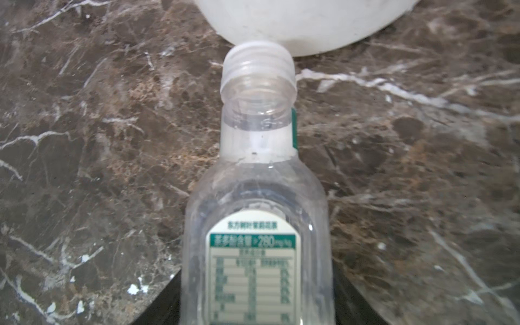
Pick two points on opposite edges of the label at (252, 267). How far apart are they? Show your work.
True span ~ 3.1 cm
Endpoints: (206, 267), (300, 267)
Span in the image = 300 - 206 = 94 px
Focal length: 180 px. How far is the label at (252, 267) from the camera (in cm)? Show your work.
Depth = focal length * true span / span in the image = 180 * 3.1 / 94 = 5.9 cm
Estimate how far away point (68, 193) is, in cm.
19.1
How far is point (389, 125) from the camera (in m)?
0.118
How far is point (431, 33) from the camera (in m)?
0.119
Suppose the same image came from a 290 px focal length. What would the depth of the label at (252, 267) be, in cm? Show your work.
Depth = focal length * true span / span in the image = 290 * 3.1 / 94 = 9.6 cm
